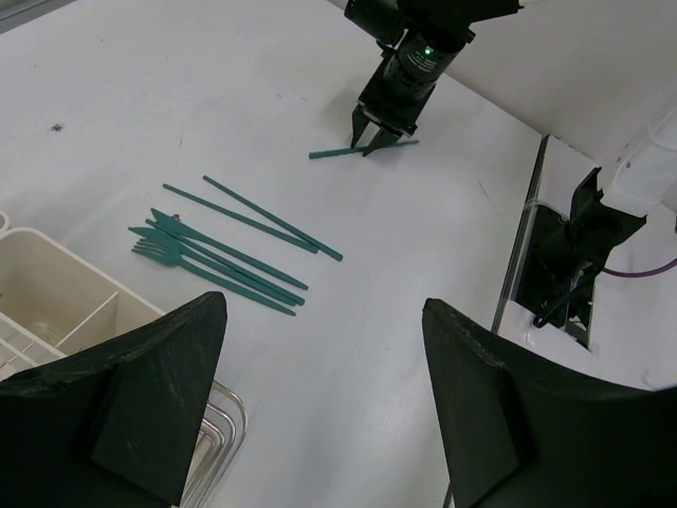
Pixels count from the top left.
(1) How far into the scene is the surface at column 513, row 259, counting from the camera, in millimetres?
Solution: around 580 millimetres
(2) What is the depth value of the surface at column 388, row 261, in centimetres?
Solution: around 51.2 centimetres
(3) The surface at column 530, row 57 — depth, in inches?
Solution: around 27.0 inches
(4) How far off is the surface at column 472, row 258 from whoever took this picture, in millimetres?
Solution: around 558 millimetres
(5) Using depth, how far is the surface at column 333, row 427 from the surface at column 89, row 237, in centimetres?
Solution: around 30.5 centimetres
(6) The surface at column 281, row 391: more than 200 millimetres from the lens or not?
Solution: yep
